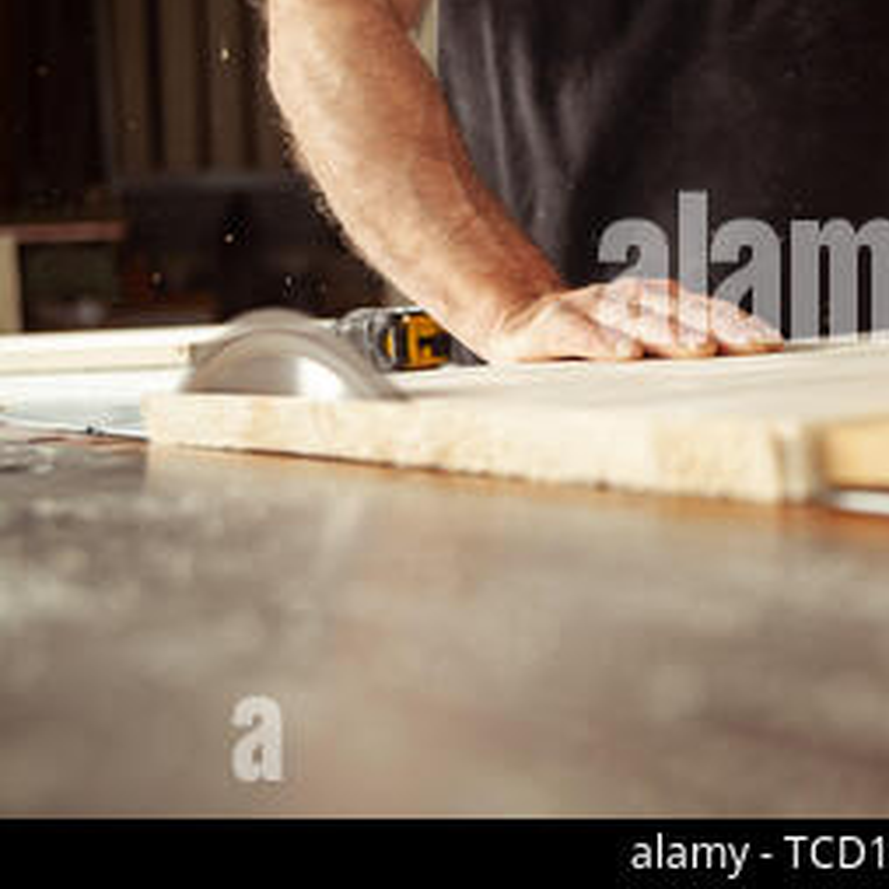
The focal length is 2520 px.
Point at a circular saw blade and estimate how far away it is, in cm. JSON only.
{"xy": [285, 362], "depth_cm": 147.6}
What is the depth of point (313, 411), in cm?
142.6
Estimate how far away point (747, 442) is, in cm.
121.3
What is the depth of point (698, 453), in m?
1.233
